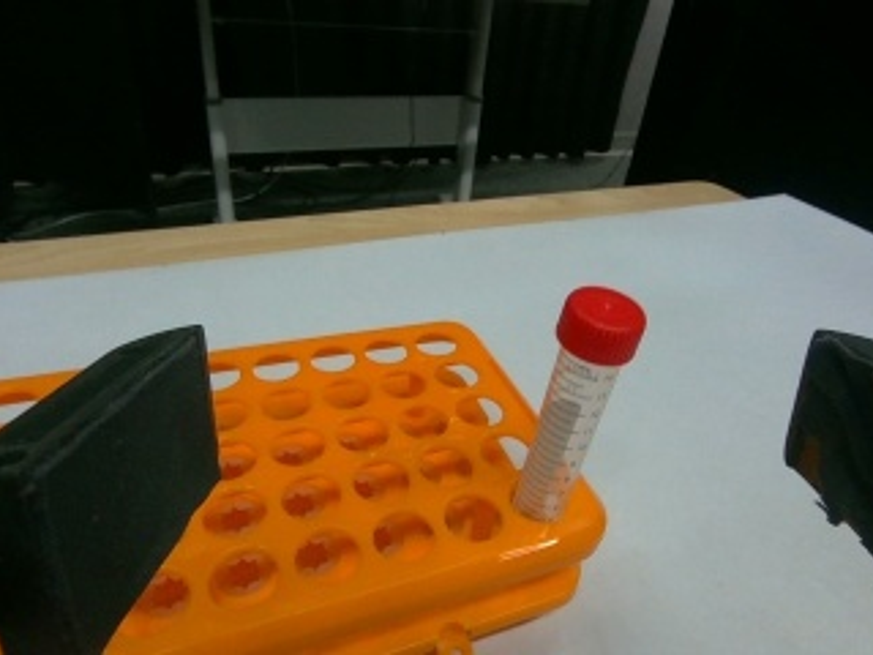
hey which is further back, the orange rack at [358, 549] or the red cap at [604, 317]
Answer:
The orange rack
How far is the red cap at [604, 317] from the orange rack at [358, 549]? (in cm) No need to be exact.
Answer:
Around 9 centimetres
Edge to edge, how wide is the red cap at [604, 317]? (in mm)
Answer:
Around 20 millimetres
